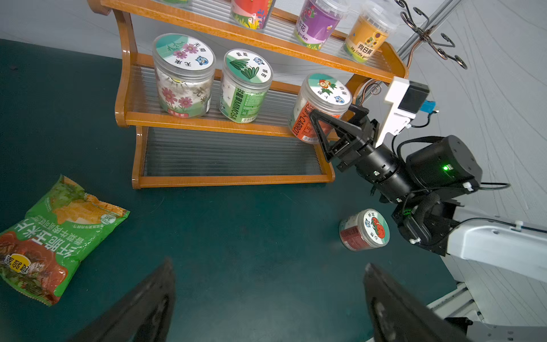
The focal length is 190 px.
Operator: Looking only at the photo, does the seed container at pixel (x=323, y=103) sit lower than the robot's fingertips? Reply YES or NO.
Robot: NO.
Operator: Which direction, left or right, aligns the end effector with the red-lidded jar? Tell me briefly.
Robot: Right, judging by the image.
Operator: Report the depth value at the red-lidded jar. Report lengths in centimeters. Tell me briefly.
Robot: It's 44.5cm away.
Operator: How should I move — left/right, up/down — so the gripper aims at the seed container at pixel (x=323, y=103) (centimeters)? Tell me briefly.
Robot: It needs 8.0cm right and 3.4cm up.
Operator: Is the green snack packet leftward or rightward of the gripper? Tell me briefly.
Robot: Left, no doubt.
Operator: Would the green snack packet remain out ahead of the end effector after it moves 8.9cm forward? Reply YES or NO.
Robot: YES
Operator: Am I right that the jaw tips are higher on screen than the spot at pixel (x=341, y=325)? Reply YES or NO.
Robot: YES.
